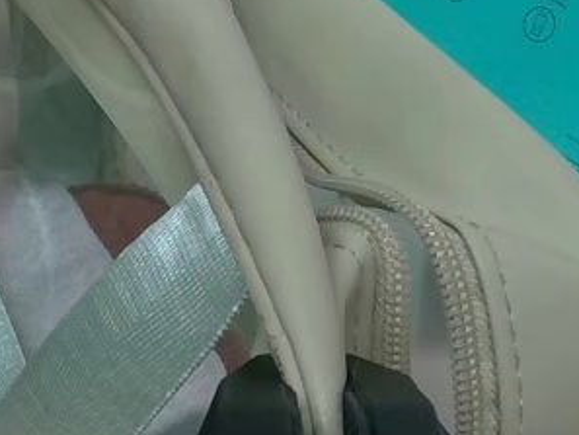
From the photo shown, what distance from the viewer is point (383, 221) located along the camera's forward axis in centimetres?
10.6

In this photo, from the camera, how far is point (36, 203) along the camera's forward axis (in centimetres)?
17.1

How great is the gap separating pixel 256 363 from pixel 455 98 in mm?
66

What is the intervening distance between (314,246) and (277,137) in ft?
0.051

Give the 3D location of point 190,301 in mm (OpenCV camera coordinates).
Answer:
(-12, 11, 95)

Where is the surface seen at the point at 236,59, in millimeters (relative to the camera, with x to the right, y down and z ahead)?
(-7, -20, 101)

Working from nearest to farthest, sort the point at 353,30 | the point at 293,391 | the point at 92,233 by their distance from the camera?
the point at 293,391, the point at 353,30, the point at 92,233

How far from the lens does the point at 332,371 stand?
81 millimetres

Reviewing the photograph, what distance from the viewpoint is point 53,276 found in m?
0.156

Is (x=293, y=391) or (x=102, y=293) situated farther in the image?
(x=102, y=293)

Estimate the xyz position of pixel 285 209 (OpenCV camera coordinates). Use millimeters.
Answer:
(-1, -1, 92)

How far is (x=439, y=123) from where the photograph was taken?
12.9 centimetres

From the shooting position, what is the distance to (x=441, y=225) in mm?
108

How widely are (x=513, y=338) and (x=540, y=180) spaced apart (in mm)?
32

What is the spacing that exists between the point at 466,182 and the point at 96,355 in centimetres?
6.3

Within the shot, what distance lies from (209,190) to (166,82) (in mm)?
17

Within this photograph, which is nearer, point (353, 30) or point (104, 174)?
point (353, 30)

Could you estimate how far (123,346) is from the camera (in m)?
0.100

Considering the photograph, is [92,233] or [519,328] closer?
[519,328]

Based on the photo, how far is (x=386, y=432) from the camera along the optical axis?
72 mm

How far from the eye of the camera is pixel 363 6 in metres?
0.134

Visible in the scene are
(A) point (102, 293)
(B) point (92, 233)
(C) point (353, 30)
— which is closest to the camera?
(A) point (102, 293)

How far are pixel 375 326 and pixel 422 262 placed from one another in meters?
0.011
